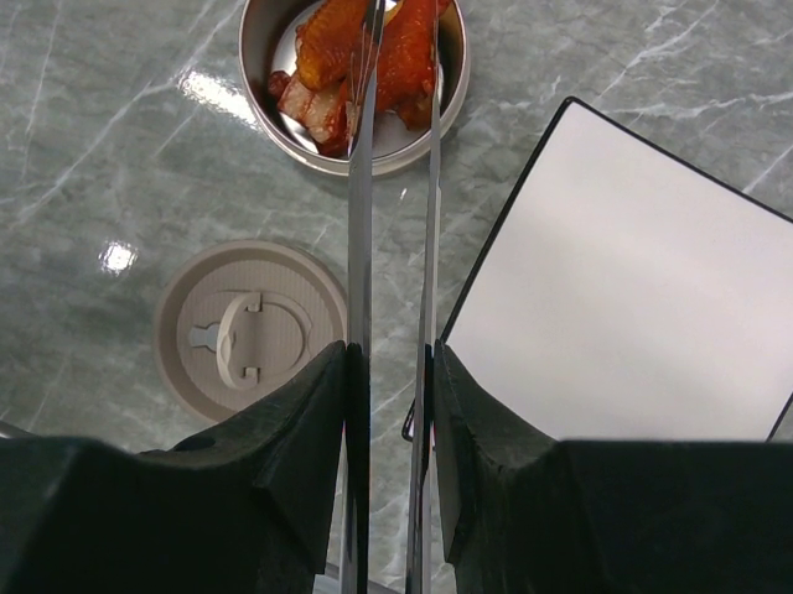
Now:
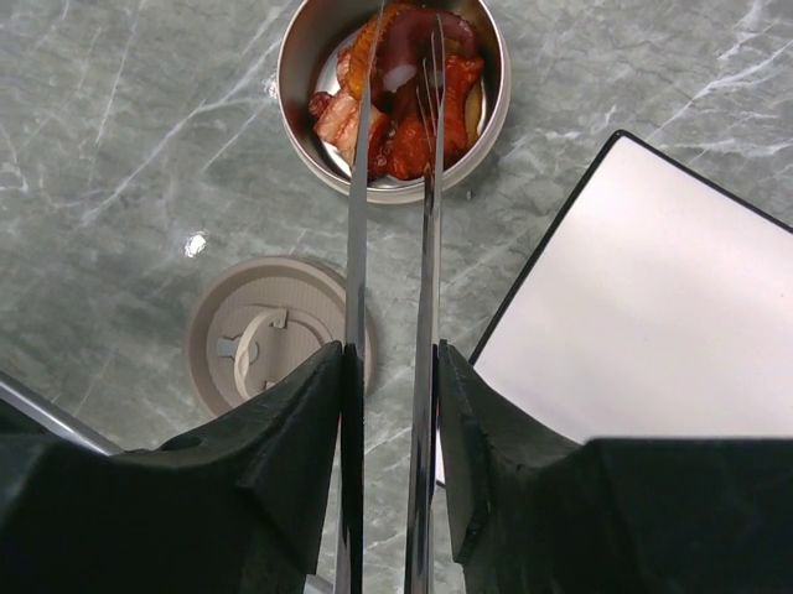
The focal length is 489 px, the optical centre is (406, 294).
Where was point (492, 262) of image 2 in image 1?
[458, 230]
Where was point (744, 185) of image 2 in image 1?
[675, 144]
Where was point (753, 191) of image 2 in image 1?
[683, 149]
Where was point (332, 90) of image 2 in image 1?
[289, 70]
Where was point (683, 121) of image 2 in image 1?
[620, 88]
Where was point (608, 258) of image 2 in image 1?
[567, 216]
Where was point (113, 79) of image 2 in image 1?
[41, 62]
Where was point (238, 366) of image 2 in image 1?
[221, 354]
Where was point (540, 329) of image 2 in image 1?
[510, 289]
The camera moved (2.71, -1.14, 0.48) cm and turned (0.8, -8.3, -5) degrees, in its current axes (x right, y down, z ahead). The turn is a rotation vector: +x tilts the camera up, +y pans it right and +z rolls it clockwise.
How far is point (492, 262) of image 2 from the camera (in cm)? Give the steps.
In image 1: (458, 230)
Lens distortion: small
With the camera's turn undone = (458, 230) rotated by (-0.8, 8.3, 5) degrees = (536, 243)
Shift in x = 536 - 492 = 44 px
Pixels from centre = 536 - 406 = 130 px
Depth = (focal length * move right - pixels from centre * move ahead) / shift = (489 * 2.71 - 130 * 0.48) / 44 = (1325.19 - 62.4) / 44 = 1262.79 / 44 = 28.7 cm
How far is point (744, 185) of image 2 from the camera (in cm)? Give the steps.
In image 1: (675, 144)
Lens distortion: small
With the camera's turn undone = (675, 144) rotated by (-0.8, 8.3, 5) degrees = (788, 166)
Shift in x = 788 - 744 = 44 px
Pixels from centre = 788 - 406 = 382 px
Depth = (focal length * move right - pixels from centre * move ahead) / shift = (489 * 2.71 - 382 * 0.48) / 44 = (1325.19 - 183.36) / 44 = 1141.83 / 44 = 26.0 cm
